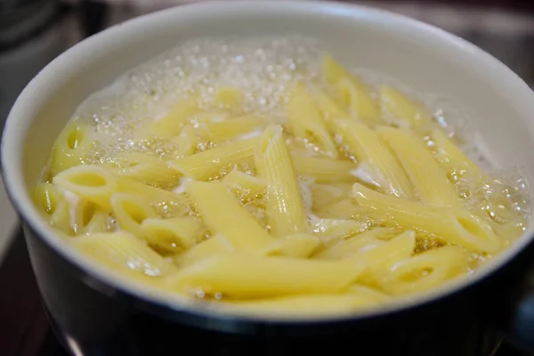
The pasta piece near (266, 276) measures 0.4 inches across.
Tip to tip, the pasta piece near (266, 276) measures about 2.0 inches.
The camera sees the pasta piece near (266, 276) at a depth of 9.9 inches.
